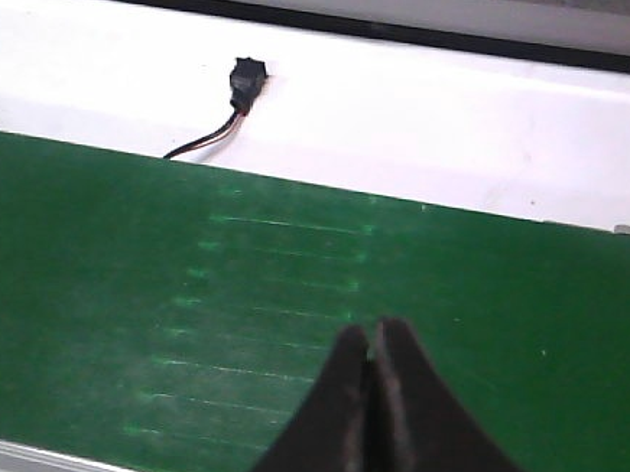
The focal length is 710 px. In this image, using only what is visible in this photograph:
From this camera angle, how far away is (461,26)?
47.3 cm

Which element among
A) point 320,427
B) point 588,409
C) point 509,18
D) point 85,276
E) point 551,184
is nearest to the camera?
point 320,427

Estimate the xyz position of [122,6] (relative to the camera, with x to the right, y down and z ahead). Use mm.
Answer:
(-142, -170, 530)

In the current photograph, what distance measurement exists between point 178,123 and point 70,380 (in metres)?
0.206

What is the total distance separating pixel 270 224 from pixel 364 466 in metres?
0.261

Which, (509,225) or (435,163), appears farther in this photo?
(435,163)

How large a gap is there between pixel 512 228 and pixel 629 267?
0.053 metres

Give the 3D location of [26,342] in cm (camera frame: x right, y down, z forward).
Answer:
(-12.2, 4.5, 32.0)

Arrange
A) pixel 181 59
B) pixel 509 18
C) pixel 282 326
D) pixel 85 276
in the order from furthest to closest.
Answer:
pixel 181 59 → pixel 509 18 → pixel 85 276 → pixel 282 326

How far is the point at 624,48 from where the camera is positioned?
1.463ft

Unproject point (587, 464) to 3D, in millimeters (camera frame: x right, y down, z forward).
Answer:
(103, 86, 268)

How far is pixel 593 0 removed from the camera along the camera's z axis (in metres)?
0.404

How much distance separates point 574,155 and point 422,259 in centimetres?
16.3

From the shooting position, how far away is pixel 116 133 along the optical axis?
1.532 ft

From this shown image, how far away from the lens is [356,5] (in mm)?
482

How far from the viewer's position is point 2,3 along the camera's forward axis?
1.742 ft

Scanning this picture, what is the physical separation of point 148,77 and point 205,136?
77 mm

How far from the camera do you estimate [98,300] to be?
32.8 cm

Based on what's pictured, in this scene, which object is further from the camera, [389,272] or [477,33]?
[477,33]

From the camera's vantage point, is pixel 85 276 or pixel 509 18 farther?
pixel 509 18

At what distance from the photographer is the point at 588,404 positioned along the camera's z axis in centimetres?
27.9

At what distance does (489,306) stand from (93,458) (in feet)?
0.558

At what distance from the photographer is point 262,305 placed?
31.8 cm
